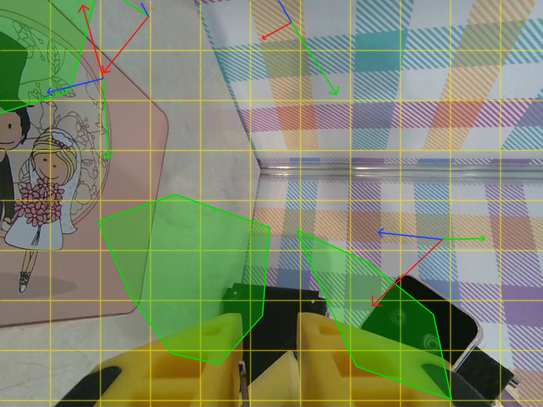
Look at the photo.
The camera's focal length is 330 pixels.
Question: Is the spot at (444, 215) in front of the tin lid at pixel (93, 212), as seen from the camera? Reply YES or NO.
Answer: NO.

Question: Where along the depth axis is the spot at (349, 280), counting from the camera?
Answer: 83.9 centimetres.

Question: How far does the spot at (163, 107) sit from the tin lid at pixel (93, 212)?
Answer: 27.2 centimetres.

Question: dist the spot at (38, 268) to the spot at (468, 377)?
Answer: 22.0 centimetres.

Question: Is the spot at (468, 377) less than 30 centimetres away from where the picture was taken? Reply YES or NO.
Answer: YES.

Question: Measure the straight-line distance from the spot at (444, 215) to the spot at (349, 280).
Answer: 30.1 centimetres.

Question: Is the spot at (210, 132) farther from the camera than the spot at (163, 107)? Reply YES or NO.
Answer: YES.

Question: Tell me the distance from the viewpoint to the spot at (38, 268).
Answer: 18.1 centimetres.

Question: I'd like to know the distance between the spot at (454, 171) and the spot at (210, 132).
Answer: 67.1 centimetres.

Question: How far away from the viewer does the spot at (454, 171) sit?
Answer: 88.9 centimetres.

